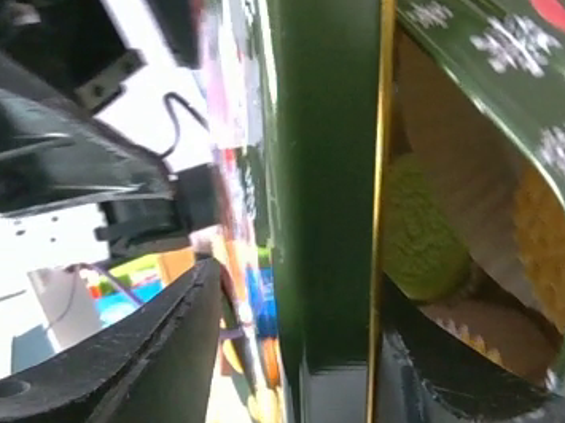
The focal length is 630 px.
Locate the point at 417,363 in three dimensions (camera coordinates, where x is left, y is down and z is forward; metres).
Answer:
(-0.018, 0.020, 0.084)

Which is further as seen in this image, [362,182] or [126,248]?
[126,248]

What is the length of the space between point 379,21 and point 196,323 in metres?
0.070

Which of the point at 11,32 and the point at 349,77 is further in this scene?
the point at 11,32

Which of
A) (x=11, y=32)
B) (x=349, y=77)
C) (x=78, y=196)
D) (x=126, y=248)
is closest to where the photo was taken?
(x=349, y=77)

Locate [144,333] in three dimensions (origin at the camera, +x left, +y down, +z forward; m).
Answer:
(0.022, 0.019, 0.099)

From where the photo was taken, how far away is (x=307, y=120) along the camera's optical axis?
0.086m

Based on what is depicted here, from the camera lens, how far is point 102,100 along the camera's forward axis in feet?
0.915

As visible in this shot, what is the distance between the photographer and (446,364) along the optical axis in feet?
0.275

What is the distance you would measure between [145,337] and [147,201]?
50.8cm

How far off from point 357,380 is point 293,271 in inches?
1.11

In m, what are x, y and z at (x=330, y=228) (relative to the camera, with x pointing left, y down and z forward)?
(-0.007, 0.003, 0.095)

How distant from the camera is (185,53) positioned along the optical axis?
27.7 cm

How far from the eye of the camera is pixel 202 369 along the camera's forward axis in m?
0.131

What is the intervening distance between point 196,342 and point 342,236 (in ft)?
0.147

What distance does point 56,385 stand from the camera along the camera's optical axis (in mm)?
78

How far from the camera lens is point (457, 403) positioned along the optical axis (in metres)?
0.067

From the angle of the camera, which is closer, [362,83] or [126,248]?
[362,83]

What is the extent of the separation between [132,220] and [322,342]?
1.641ft

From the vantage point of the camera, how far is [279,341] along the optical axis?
111mm

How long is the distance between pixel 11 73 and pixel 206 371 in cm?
12.0

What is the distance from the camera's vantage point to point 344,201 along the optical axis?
0.093 m

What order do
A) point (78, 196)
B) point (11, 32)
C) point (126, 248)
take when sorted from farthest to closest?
point (126, 248)
point (11, 32)
point (78, 196)
